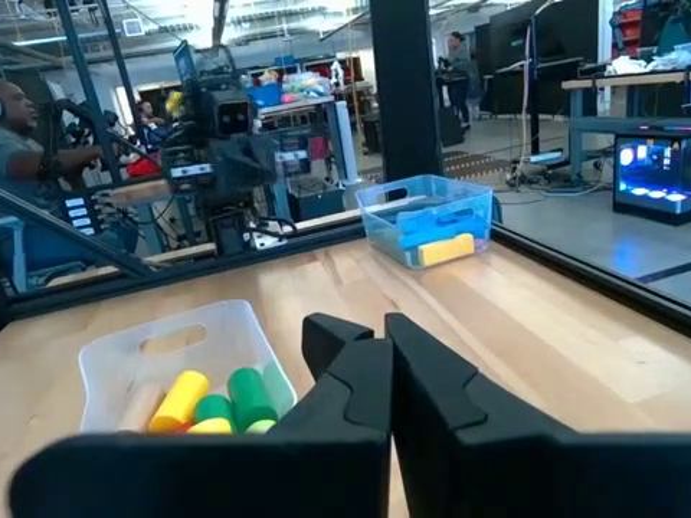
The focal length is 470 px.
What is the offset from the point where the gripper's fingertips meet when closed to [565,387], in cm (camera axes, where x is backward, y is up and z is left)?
(-24.5, -7.9, -15.6)

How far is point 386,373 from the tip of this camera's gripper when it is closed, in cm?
3.5

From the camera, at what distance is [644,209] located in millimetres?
2916

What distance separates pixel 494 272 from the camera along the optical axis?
569 millimetres

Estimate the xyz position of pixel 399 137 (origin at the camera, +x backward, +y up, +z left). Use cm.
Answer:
(-287.5, 74.3, -33.0)

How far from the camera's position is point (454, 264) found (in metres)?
0.614

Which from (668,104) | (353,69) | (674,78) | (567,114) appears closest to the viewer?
(674,78)

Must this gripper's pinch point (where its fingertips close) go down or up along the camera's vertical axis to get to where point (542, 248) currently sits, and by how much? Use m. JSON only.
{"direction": "up", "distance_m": 0.032}

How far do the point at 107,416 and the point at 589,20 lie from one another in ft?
13.679

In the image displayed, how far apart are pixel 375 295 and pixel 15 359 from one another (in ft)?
1.449

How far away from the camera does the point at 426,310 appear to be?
507 millimetres

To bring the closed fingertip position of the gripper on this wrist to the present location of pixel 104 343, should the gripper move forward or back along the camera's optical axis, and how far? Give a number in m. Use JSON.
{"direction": "forward", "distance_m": 0.273}

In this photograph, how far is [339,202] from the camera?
257.9 centimetres

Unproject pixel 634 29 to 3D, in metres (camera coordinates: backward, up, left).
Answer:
(-3.468, 1.708, -2.148)

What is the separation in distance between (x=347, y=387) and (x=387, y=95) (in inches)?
113.91

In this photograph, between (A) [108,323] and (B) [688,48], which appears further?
(B) [688,48]

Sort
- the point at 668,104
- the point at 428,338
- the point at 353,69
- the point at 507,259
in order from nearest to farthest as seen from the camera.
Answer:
the point at 428,338 < the point at 507,259 < the point at 668,104 < the point at 353,69

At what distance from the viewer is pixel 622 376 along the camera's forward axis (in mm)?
356

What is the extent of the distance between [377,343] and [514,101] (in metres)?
4.461

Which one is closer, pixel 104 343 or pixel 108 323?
pixel 104 343

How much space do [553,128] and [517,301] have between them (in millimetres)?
4242

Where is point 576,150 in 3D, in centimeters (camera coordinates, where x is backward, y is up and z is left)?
(-365.8, 84.9, -180.6)

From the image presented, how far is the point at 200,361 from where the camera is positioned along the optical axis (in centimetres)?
42.7

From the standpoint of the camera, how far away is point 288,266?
714 mm

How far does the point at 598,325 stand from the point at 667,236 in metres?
2.627

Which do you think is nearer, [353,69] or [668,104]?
[668,104]

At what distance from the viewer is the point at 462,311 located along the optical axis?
49.1cm
